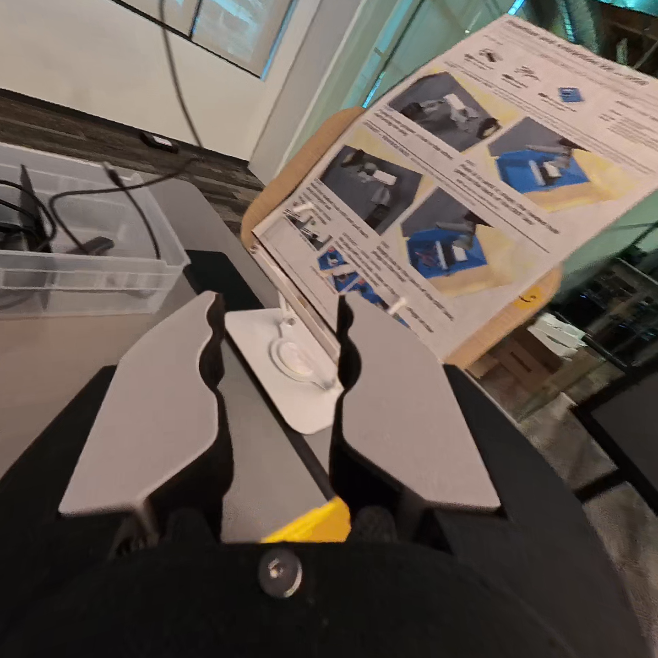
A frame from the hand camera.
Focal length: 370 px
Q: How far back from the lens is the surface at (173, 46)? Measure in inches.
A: 95.5
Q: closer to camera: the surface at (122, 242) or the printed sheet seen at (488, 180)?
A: printed sheet seen at (488, 180)
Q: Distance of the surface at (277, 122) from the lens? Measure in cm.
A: 328.8
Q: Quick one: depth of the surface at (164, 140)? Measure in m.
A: 2.740
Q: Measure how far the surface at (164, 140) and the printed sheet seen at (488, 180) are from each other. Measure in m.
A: 3.094
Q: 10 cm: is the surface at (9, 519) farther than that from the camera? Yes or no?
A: No
